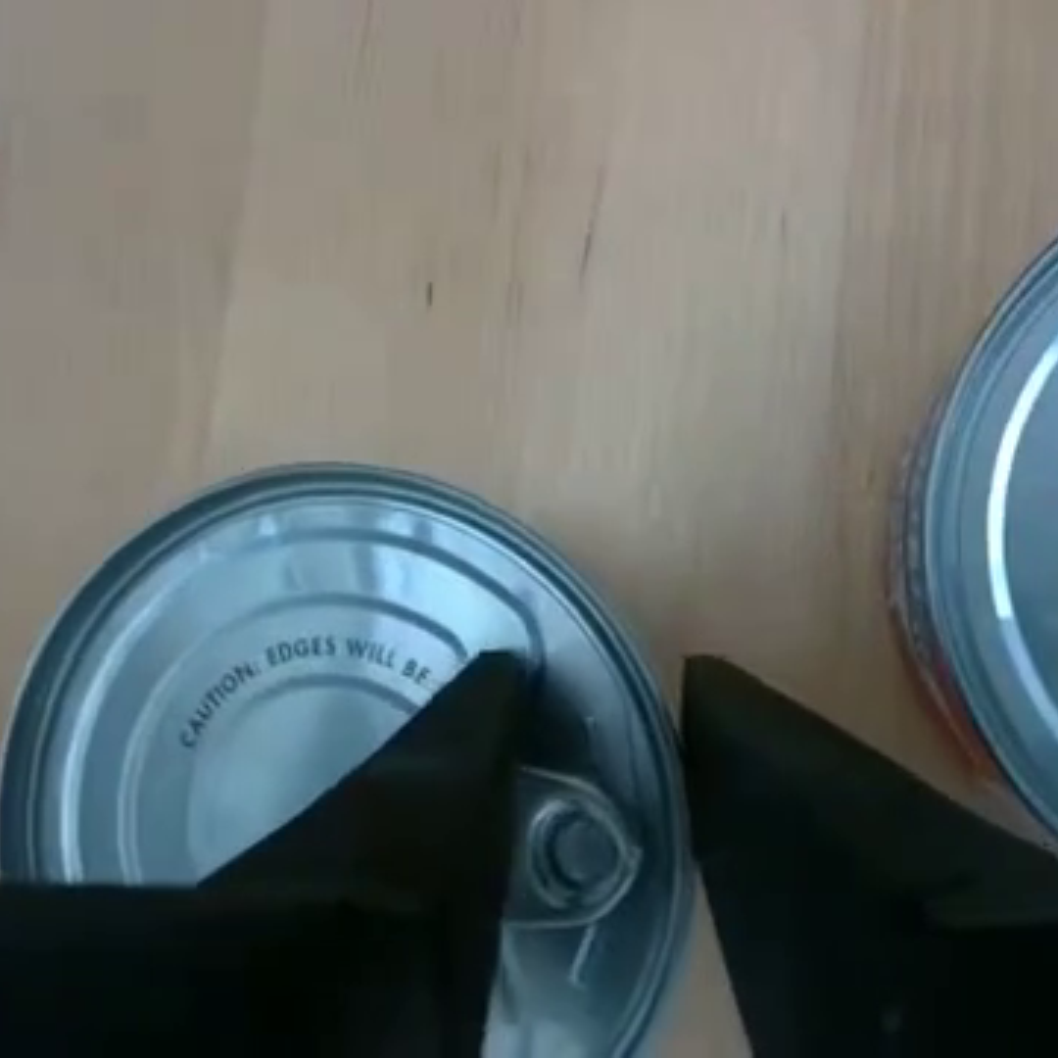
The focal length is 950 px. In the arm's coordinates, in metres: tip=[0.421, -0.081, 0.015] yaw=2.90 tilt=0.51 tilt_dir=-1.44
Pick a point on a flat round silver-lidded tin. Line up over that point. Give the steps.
Flat round silver-lidded tin: pixel (245, 706)
Going straight down, the gripper lands at: (575, 704)
Offset right in the image: about -0.036 m
Offset up in the image: about 0.000 m
Image right, in the arm's axes = (cos(yaw), sin(yaw)) = (cos(2.90), sin(2.90)) = (-0.971, 0.239)
Image up, in the arm's axes = (-sin(yaw), cos(yaw)) = (-0.239, -0.971)
Move = offset right * image right + offset up * image up = -0.036 * (-0.971, 0.239) + 0.000 * (-0.239, -0.971) = (0.035, -0.009) m
Target = tip + move = (0.421, -0.081) + (0.035, -0.009) = (0.456, -0.090) m
Length of the move = sqrt(0.035^2 + (-0.009)^2) = 0.036 m
Lined up already (within 0.02 m)? 0.036 >= 0.02, so no
